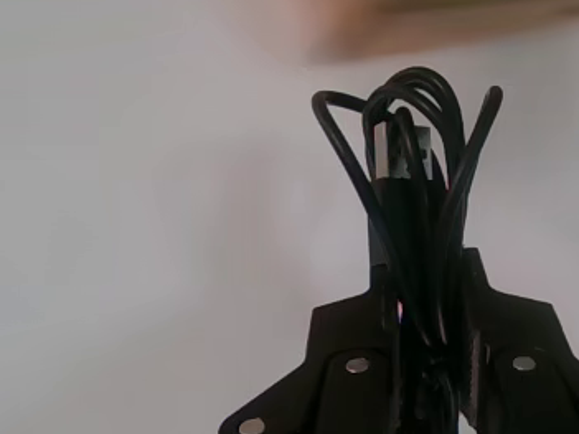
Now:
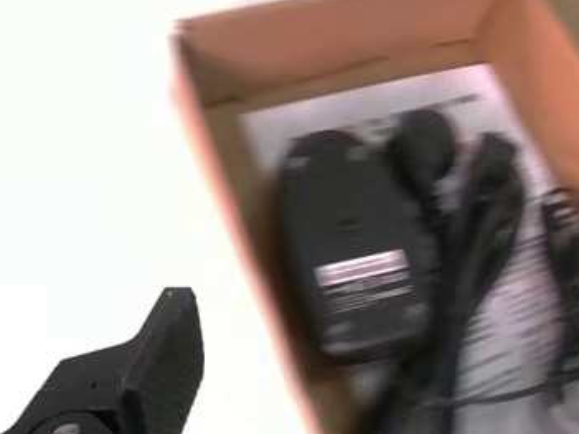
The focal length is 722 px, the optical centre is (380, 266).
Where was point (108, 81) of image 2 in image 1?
out of view
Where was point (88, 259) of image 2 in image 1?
out of view
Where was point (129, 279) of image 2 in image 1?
out of view
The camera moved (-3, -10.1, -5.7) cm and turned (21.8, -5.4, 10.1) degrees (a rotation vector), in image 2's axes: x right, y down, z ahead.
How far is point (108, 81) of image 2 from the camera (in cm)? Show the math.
Same point in image 1: out of view, so can't triangulate
Estimated depth: about 35.4 cm
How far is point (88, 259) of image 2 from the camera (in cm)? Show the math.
Same point in image 1: out of view, so can't triangulate
Estimated depth: about 31.6 cm
